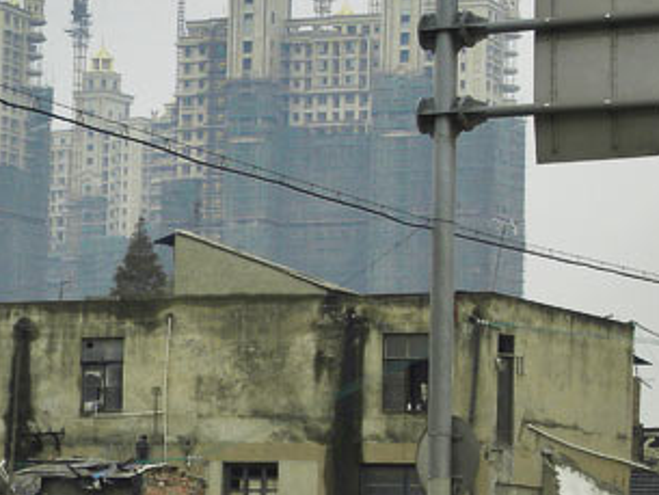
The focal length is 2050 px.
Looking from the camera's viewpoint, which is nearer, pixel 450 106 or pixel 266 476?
pixel 450 106

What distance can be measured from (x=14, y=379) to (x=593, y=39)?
38.9m

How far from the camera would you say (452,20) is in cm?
2120

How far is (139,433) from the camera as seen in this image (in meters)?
54.9

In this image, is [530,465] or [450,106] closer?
[450,106]

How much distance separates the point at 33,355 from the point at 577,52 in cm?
3854

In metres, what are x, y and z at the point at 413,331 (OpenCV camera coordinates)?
(2.21, 2.21, 53.64)

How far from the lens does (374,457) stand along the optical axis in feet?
175

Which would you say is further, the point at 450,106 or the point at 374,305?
the point at 374,305

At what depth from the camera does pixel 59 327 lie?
56570mm

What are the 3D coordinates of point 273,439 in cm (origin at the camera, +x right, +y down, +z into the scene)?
(-149, 509, 5412)

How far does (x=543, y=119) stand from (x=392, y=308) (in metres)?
33.9

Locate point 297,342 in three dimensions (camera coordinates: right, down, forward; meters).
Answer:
(-0.86, 2.52, 54.39)

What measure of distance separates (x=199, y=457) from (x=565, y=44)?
1415 inches

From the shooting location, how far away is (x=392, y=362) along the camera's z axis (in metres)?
53.8

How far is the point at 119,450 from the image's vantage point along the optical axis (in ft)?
181

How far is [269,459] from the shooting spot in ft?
177

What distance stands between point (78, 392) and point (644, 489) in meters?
18.9

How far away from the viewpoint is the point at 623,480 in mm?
57854

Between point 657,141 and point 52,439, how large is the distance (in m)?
38.3

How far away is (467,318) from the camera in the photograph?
175 ft
